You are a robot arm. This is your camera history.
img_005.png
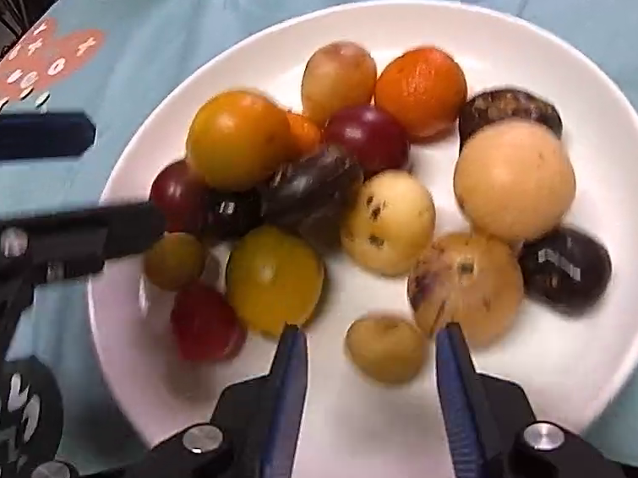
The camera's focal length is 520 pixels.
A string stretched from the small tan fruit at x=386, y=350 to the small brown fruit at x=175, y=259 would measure 99 millimetres.
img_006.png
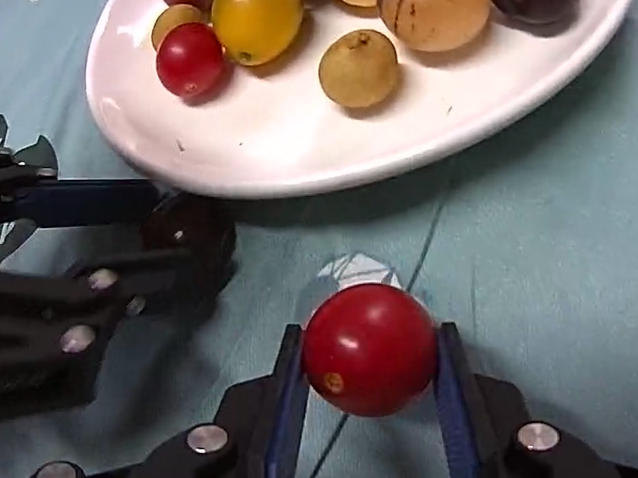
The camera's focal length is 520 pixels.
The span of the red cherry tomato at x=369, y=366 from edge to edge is 29 millimetres.
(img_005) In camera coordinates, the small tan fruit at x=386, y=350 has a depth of 173 millimetres.
